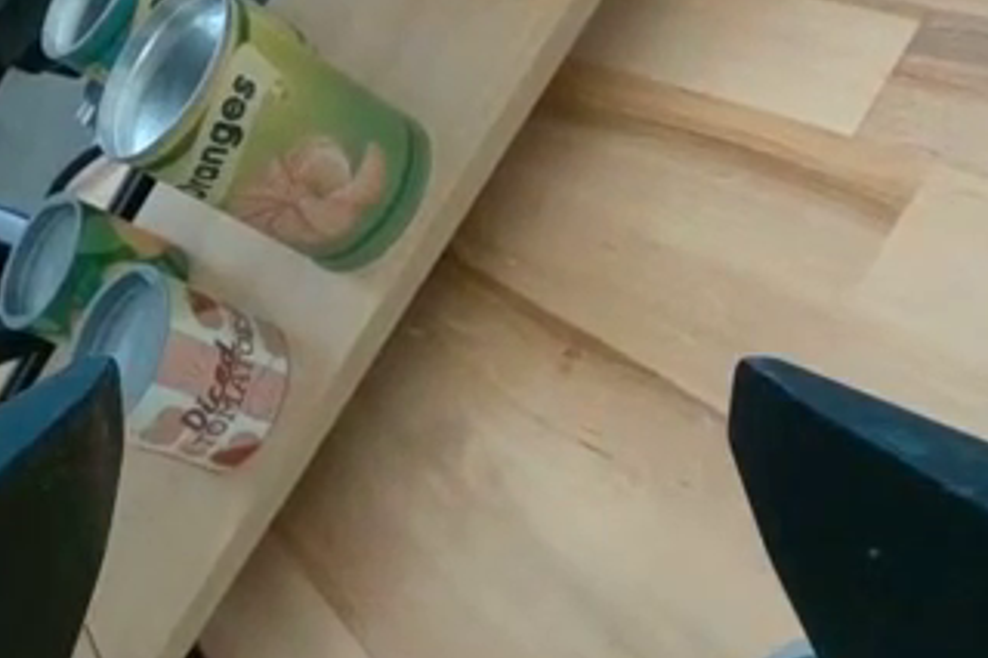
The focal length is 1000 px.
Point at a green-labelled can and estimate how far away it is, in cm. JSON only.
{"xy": [78, 245], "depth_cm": 41.6}
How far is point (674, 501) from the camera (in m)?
0.298
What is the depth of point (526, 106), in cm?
35.5
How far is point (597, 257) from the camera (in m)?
0.354
